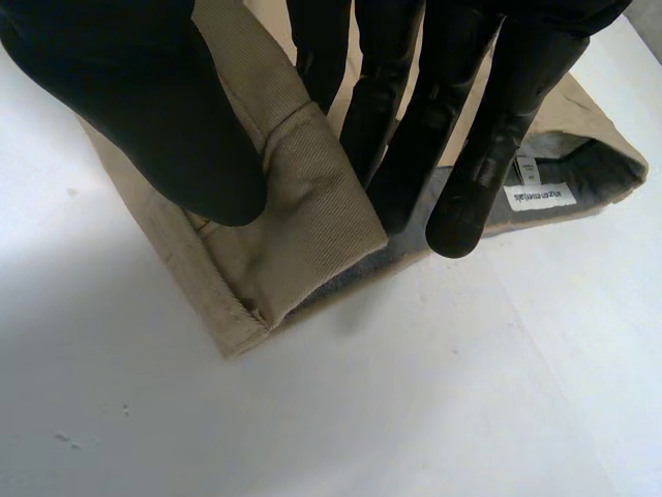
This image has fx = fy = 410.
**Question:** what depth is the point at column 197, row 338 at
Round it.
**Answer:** Maybe 0.14 m.

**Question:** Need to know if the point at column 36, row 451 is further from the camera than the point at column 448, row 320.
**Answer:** no

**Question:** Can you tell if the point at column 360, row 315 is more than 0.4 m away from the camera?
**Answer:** no

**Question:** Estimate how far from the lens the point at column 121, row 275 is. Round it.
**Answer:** Looks like 0.14 m.

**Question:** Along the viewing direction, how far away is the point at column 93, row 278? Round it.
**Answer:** 0.13 m from the camera.

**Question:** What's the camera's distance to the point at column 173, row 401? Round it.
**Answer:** Looks like 0.13 m.

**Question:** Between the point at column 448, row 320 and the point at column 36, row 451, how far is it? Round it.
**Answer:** ~0.16 m

